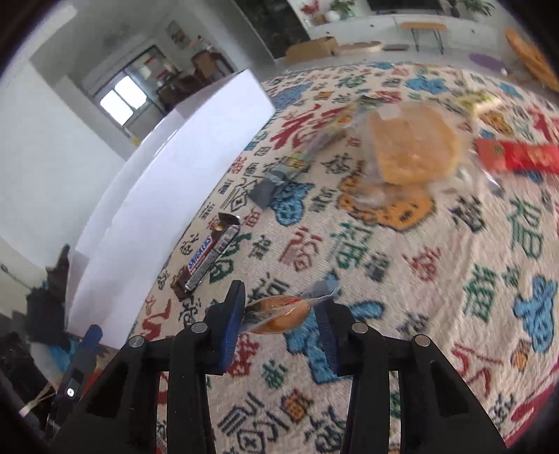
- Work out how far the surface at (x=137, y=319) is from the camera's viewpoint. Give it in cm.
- Estimated at 24.6 cm.
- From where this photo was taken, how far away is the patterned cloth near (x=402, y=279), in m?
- 0.127 m.
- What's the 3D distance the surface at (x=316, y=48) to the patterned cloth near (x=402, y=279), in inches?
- approx 108.7 in
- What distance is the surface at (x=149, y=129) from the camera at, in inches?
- 161.0 in.
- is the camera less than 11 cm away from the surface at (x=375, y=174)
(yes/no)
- no
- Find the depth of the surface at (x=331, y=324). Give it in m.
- Roughly 0.079 m.
